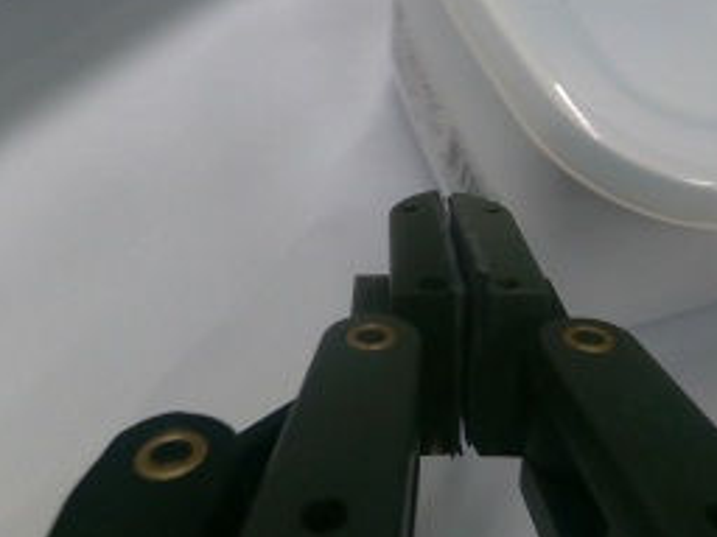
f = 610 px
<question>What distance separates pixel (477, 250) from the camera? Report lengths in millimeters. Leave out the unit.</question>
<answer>93</answer>
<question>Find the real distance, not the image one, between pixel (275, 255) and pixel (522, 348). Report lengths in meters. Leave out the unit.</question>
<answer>0.078</answer>
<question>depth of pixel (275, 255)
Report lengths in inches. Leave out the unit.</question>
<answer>5.7</answer>
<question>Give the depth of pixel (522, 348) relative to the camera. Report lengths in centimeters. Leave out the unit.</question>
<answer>8.0</answer>
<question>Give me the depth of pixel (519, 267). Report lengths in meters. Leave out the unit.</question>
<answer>0.087</answer>
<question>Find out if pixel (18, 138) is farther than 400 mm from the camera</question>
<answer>No</answer>
